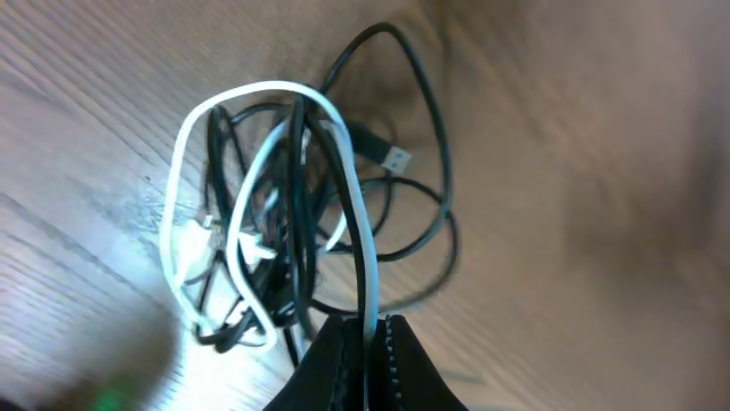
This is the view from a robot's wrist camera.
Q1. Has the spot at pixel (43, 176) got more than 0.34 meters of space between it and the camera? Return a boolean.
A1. False

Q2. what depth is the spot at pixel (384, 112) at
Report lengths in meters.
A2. 0.258 meters.

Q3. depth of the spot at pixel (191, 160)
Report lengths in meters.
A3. 0.241 meters.

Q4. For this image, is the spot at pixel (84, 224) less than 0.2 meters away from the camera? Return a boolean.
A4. False

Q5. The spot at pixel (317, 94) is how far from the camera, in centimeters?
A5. 24.2 centimeters.

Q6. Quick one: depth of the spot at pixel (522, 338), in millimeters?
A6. 319 millimeters.

